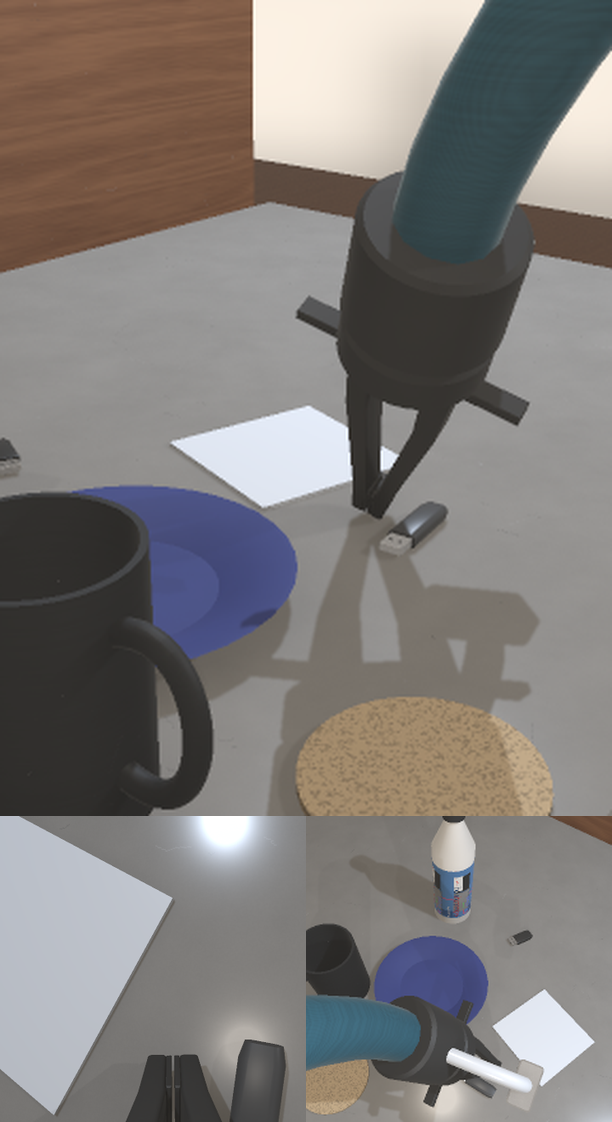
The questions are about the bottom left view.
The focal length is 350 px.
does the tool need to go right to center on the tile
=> No
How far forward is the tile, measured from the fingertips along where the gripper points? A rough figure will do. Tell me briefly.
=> 4cm or so.
